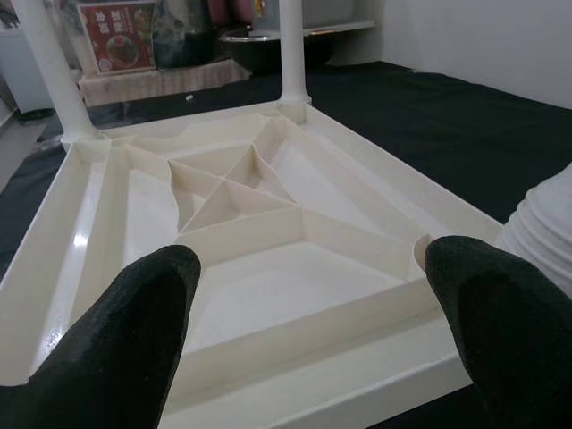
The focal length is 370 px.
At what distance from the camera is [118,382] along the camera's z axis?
0.061 metres

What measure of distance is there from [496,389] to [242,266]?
23.6cm

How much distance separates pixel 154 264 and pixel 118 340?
2.2 centimetres

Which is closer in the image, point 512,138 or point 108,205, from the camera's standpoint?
point 108,205

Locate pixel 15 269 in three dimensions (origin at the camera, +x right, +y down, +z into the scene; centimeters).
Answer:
(-20.3, 4.2, 26.4)

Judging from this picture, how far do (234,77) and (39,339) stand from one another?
1142mm

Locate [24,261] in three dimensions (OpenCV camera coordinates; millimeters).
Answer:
(-204, 37, 274)

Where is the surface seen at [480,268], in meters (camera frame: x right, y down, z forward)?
(0.040, 0.012, 0.079)

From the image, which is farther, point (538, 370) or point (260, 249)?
point (260, 249)

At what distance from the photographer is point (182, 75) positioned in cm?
119.0

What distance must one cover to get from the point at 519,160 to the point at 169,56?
107.5cm

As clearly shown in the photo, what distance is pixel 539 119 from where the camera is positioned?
21.72 inches

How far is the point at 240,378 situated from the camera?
0.664 feet

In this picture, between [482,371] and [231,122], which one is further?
[231,122]

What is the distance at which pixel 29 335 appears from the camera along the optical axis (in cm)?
23.1

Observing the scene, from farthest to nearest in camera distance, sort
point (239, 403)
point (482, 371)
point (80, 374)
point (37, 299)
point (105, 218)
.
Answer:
point (105, 218) → point (37, 299) → point (239, 403) → point (482, 371) → point (80, 374)

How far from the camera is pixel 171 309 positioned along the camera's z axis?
0.271 ft

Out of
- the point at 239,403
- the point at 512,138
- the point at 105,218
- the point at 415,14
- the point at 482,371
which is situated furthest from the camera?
the point at 415,14

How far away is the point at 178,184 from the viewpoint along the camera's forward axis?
1.308 ft

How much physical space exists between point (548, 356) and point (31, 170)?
0.627 m

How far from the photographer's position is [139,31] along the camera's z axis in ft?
3.676

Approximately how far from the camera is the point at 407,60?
2.972 feet

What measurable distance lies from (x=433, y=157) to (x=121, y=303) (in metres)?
0.450
